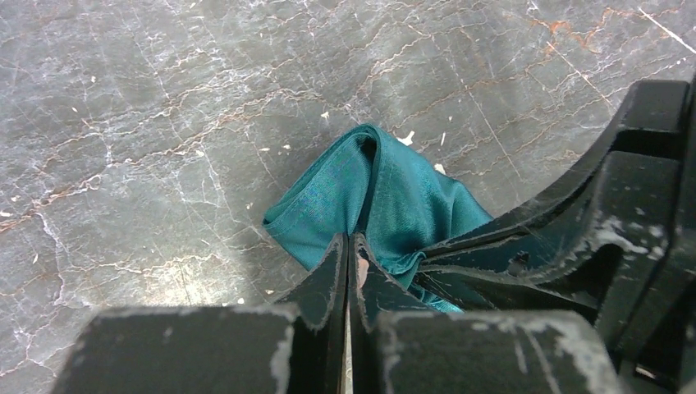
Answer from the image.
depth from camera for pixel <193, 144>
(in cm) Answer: 16.6 cm
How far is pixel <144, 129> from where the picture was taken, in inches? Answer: 6.3 in
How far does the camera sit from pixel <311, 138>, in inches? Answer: 7.1 in
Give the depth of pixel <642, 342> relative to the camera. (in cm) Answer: 8.0 cm
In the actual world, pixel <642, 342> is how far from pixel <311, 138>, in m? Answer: 0.148 m
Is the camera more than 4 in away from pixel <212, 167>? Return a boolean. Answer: True
